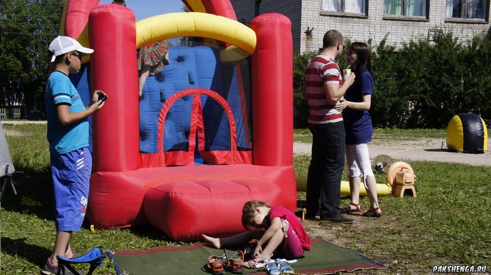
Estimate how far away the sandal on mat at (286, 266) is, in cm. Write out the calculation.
Edge pixels: (276, 259), (294, 273)
Actual size ~ 16.7 cm
Size in pixels = sqrt((294 - 276)**2 + (273 - 259)**2) = 23 px
Focal length ~ 520 px
Distance = focal length * actual size / size in pixels = 520 * 16.7 / 23 = 377.6 cm
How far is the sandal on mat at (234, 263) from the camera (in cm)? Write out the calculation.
Edge pixels: (238, 250), (238, 274)
Actual size ~ 17.2 cm
Size in pixels = 274 - 250 = 24 px
Distance = focal length * actual size / size in pixels = 520 * 17.2 / 24 = 372.7 cm
